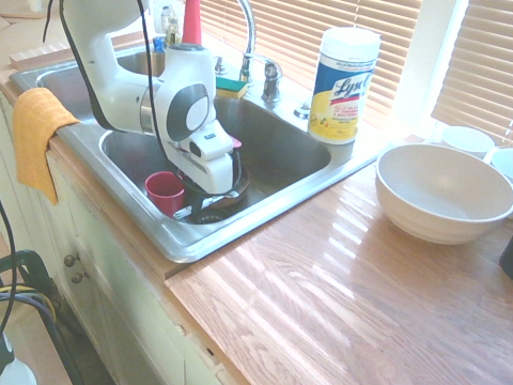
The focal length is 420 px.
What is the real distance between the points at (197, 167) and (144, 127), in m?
0.162
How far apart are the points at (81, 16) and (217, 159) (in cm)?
33.2
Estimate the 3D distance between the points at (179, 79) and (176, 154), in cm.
21.7
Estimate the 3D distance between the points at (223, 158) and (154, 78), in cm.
18.4
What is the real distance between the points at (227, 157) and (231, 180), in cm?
4.3
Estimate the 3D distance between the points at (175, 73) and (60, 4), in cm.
18.8
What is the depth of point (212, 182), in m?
0.730
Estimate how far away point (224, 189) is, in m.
0.747
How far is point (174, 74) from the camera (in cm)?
63.9
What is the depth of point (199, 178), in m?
0.775
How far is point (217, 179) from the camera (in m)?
0.728
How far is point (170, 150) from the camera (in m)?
0.842
